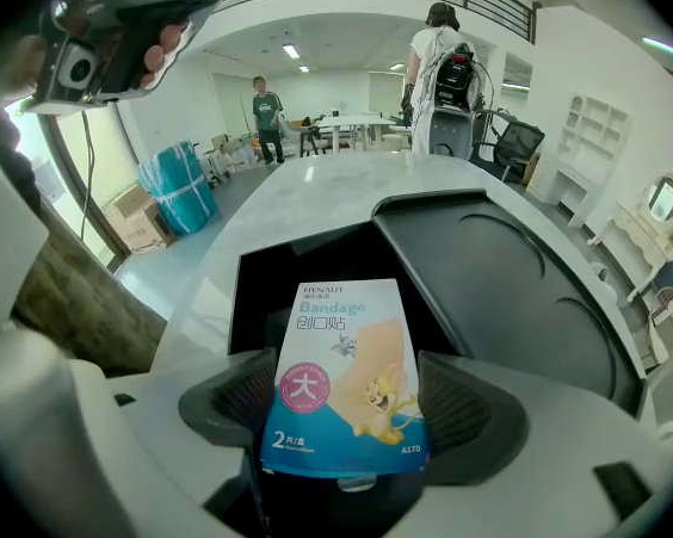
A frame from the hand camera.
> Which lies at a shorter distance from the camera: the open black box located at 271,277 or the surface at 486,183?
The open black box located at 271,277.
> What's the depth to the surface at 224,221 (centimetres)?
178.6 centimeters.
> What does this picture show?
A gripper's two dark pads are on either side of a bandage box with a cartoon mouse on it, above an open black case on a white table, with two people standing in a bright room behind.
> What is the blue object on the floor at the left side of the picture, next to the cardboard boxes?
A large wrapped blue bundle
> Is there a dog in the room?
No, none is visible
> Nearer to camera: the surface at 338,173, or the surface at 184,227?
The surface at 338,173.
> Which sits in front relative to the camera, the surface at 461,218 or the surface at 272,193?
The surface at 461,218.
